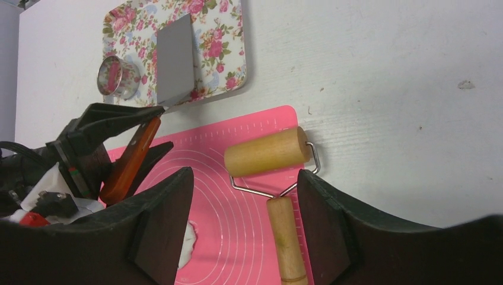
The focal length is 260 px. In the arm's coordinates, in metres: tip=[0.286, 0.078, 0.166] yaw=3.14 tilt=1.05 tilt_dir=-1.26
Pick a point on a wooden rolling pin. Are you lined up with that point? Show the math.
Wooden rolling pin: at (280, 151)
Where the gripper would land if it went straight down: (315, 170)
Error right in the image ≈ -0.027 m
Error up in the image ≈ 0.020 m
Image right, in the arm's axes = (cos(yaw), sin(yaw)) = (cos(3.14), sin(3.14)) = (-1.000, 0.002)
Image up, in the arm's axes = (-sin(yaw), cos(yaw)) = (-0.002, -1.000)
Move = error right × image right + error up × image up = -0.027 × (-1.000, 0.002) + 0.020 × (-0.002, -1.000) = (0.027, -0.020) m
New position = tip + move = (0.286, 0.078) + (0.027, -0.020) = (0.313, 0.058) m
Length of the move = √(0.027² + (-0.020)²) = 0.034 m
Lined up (within 0.02 m)? 0.034 ≥ 0.02, so no
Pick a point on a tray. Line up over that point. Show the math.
Tray: at (133, 22)
Where the gripper would land if it went straight down: (315, 170)
Error right in the image ≈ -0.316 m
Error up in the image ≈ 0.262 m
Image right, in the arm's axes = (cos(yaw), sin(yaw)) = (cos(3.14), sin(3.14)) = (-1.000, 0.002)
Image up, in the arm's axes = (-sin(yaw), cos(yaw)) = (-0.002, -1.000)
Move = error right × image right + error up × image up = -0.316 × (-1.000, 0.002) + 0.262 × (-0.002, -1.000) = (0.315, -0.263) m
New position = tip + move = (0.286, 0.078) + (0.315, -0.263) = (0.601, -0.185) m
Length of the move = √(0.315² + (-0.263)²) = 0.410 m
Lined up before the move (within 0.02 m)? 0.410 ≥ 0.02, so no
